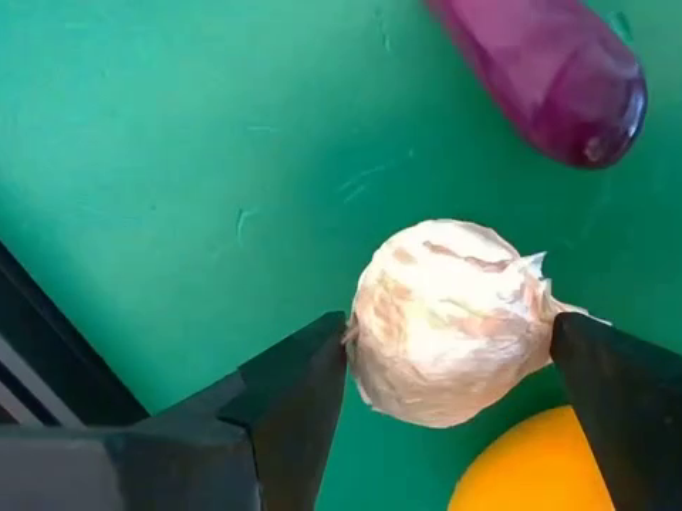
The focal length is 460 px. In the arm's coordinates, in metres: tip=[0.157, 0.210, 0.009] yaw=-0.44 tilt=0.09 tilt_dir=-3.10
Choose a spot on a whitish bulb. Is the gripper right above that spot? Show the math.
Whitish bulb: at (455, 305)
Going straight down, the gripper lands at: (452, 340)
Error right in the picture ~ 0.000 m
Error up in the picture ~ 0.012 m
Picture right, in the arm's axes = (cos(yaw), sin(yaw)) = (cos(-0.44), sin(-0.44)) = (0.905, -0.426)
Picture up, in the arm's axes = (-sin(yaw), cos(yaw)) = (0.426, 0.905)
Move = error right * picture right + error up * picture up = 0.000 * (0.905, -0.426) + 0.012 * (0.426, 0.905) = (0.005, 0.011) m
New position = tip + move = (0.157, 0.210) + (0.005, 0.011) = (0.162, 0.221) m
Distance to move = sqrt(0.005**2 + 0.011**2) = 0.012 m
Lined up (within 0.02 m)? 0.012 < 0.02, so yes
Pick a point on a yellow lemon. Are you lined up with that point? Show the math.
Yellow lemon: at (534, 470)
Going straight down, the gripper lands at: (452, 340)
Error right in the picture ~ 0.019 m
Error up in the picture ~ -0.027 m
Picture right, in the arm's axes = (cos(yaw), sin(yaw)) = (cos(-0.44), sin(-0.44)) = (0.905, -0.426)
Picture up, in the arm's axes = (-sin(yaw), cos(yaw)) = (0.426, 0.905)
Move = error right * picture right + error up * picture up = 0.019 * (0.905, -0.426) + (-0.027) * (0.426, 0.905) = (0.006, -0.033) m
New position = tip + move = (0.157, 0.210) + (0.006, -0.033) = (0.163, 0.177) m
Distance to move = sqrt(0.006**2 + (-0.033)**2) = 0.034 m
Lined up (within 0.02 m)? 0.034 >= 0.02, so no
